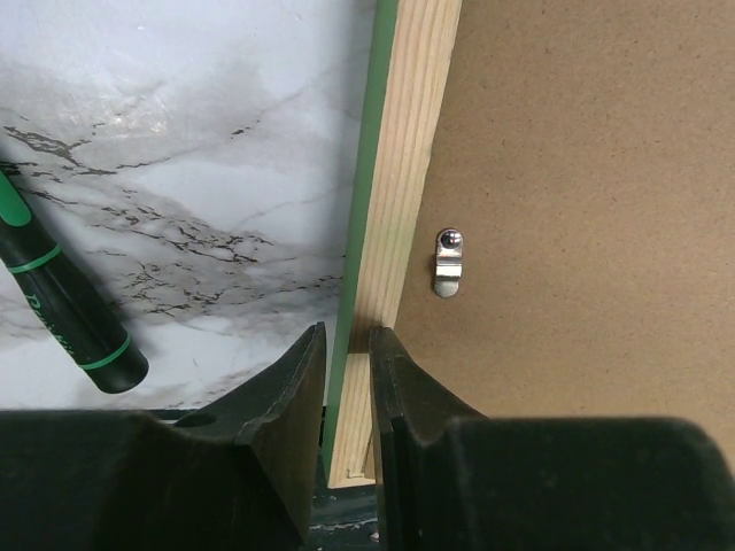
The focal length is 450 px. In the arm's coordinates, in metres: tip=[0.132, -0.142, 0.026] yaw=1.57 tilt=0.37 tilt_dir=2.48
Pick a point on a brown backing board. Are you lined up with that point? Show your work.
Brown backing board: pixel (582, 157)
Spot straight below the gripper: (348, 328)
Error right in the image ≈ 0.087 m
Error up in the image ≈ 0.048 m
Image right, in the arm's axes = (cos(yaw), sin(yaw)) = (cos(1.57), sin(1.57)) = (0.001, 1.000)
Image up, in the arm's axes = (-sin(yaw), cos(yaw)) = (-1.000, 0.001)
Move = error right · image right + error up · image up = 0.087 · (0.001, 1.000) + 0.048 · (-1.000, 0.001) = (-0.048, 0.087) m
New position = tip + move = (0.132, -0.142) + (-0.048, 0.087) = (0.084, -0.055) m
Distance to move = √((-0.048)² + 0.087²) = 0.099 m
Lined up (within 0.02 m)? 0.099 ≥ 0.02, so no
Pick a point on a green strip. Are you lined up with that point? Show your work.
Green strip: pixel (116, 355)
Spot straight below the gripper: (348, 328)
Error right in the image ≈ -0.073 m
Error up in the image ≈ 0.003 m
Image right, in the arm's axes = (cos(yaw), sin(yaw)) = (cos(1.57), sin(1.57)) = (0.001, 1.000)
Image up, in the arm's axes = (-sin(yaw), cos(yaw)) = (-1.000, 0.001)
Move = error right · image right + error up · image up = -0.073 · (0.001, 1.000) + 0.003 · (-1.000, 0.001) = (-0.003, -0.073) m
New position = tip + move = (0.132, -0.142) + (-0.003, -0.073) = (0.129, -0.215) m
Distance to move = √((-0.003)² + (-0.073)²) = 0.073 m
Lined up (within 0.02 m)? 0.073 ≥ 0.02, so no
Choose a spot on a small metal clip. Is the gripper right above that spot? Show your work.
Small metal clip: pixel (448, 276)
Spot straight below the gripper: (348, 328)
Error right in the image ≈ 0.042 m
Error up in the image ≈ 0.006 m
Image right, in the arm's axes = (cos(yaw), sin(yaw)) = (cos(1.57), sin(1.57)) = (0.001, 1.000)
Image up, in the arm's axes = (-sin(yaw), cos(yaw)) = (-1.000, 0.001)
Move = error right · image right + error up · image up = 0.042 · (0.001, 1.000) + 0.006 · (-1.000, 0.001) = (-0.006, 0.042) m
New position = tip + move = (0.132, -0.142) + (-0.006, 0.042) = (0.126, -0.100) m
Distance to move = √((-0.006)² + 0.042²) = 0.042 m
Lined up (within 0.02 m)? 0.042 ≥ 0.02, so no
